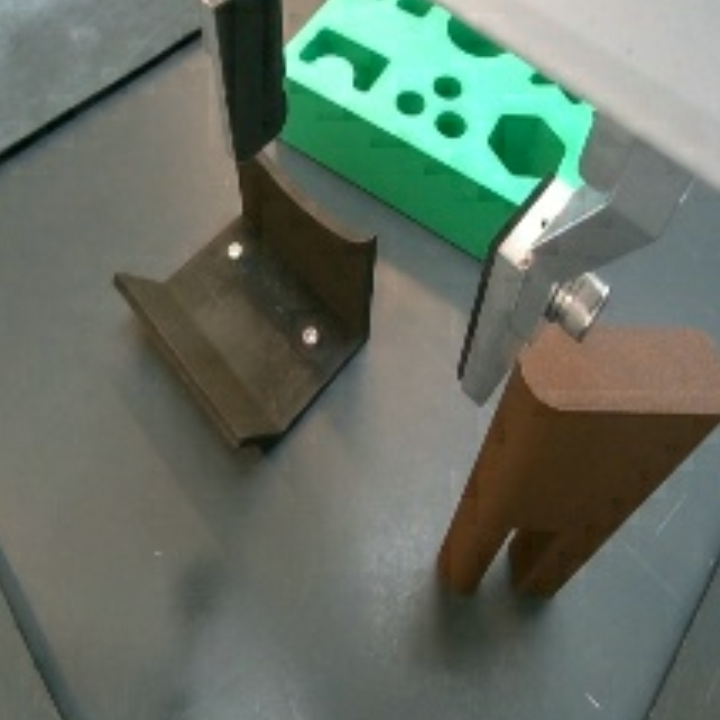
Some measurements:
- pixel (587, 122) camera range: 369 millimetres
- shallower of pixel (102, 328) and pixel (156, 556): pixel (156, 556)
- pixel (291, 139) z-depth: 414 millimetres
